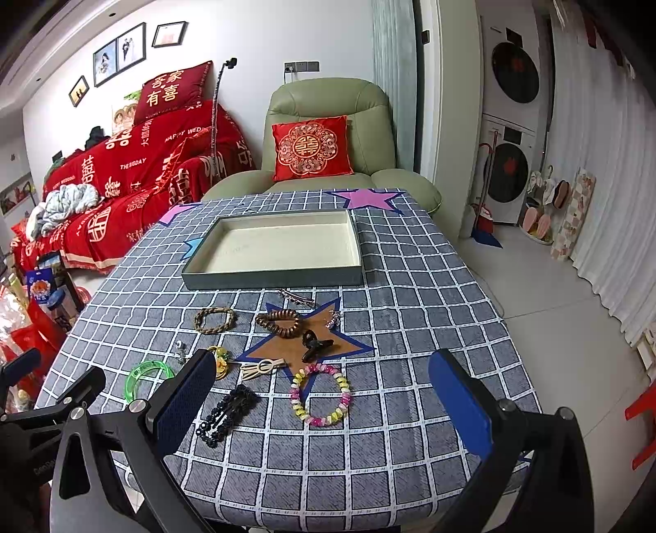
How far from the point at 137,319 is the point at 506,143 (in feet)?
7.080

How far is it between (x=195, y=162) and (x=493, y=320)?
1284mm

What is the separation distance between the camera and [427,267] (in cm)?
41.8

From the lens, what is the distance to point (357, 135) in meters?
1.223

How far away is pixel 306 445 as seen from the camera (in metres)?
0.205

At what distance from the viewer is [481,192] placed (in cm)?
139.8

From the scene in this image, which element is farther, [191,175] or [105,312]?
[191,175]

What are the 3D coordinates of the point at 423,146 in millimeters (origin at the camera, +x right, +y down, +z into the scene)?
(609, -798, 1267)

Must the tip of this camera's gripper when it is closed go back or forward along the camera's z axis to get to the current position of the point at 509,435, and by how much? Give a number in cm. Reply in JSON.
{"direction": "back", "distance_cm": 8.1}

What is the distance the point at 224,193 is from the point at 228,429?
946 millimetres

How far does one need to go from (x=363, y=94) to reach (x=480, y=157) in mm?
832

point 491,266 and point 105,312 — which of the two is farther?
point 491,266

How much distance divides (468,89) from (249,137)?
156.5 cm

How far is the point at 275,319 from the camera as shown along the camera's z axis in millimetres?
331

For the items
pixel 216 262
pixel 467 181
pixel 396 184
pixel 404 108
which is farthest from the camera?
pixel 467 181

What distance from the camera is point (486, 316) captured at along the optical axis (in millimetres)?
312

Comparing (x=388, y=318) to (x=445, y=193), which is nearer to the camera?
(x=388, y=318)

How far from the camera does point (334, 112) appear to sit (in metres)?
1.234

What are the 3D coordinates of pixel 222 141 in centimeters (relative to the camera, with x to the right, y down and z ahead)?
(-66.6, -93.0, 141.6)

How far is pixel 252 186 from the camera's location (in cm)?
104.8

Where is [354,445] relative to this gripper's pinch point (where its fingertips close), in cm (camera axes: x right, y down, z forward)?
(3.1, 12.3, 7.4)

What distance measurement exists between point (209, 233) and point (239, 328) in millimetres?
258

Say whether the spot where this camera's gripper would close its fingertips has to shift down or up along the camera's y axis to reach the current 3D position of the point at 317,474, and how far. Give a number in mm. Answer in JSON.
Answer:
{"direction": "down", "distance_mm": 143}

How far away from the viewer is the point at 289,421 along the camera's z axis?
0.737ft

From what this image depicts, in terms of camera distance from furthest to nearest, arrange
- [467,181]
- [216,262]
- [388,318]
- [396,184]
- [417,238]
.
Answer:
[467,181] > [396,184] > [417,238] > [216,262] > [388,318]

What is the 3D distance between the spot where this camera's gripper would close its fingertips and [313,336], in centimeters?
16.6

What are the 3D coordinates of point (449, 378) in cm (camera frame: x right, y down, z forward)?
(5.0, 3.9, 8.5)
